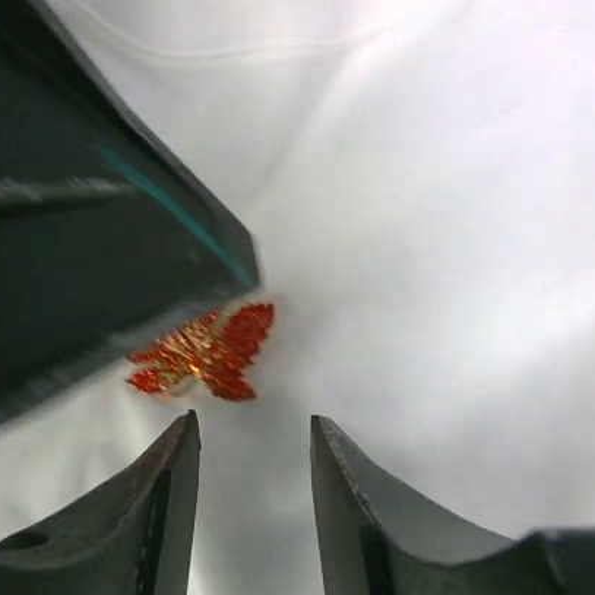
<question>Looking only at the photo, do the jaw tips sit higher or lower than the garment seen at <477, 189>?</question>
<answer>Lower.</answer>
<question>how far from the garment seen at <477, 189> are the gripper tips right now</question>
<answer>Approximately 3.6 inches.</answer>
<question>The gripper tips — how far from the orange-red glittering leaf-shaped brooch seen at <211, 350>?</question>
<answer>Approximately 1.1 inches.</answer>
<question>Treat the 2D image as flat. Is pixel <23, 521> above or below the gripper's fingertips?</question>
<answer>Below.</answer>
